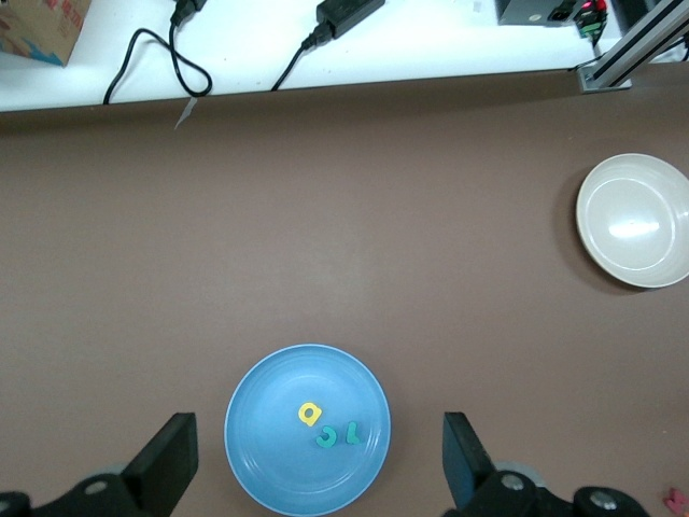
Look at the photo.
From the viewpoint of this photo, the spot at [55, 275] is 523 millimeters away.
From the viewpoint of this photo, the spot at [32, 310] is 513 millimeters away.
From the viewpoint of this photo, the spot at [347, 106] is 600 millimeters away.
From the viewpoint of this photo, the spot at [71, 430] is 494 millimeters away.
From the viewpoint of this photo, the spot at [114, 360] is 512 millimeters away.
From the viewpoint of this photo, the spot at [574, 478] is 537 millimeters away.
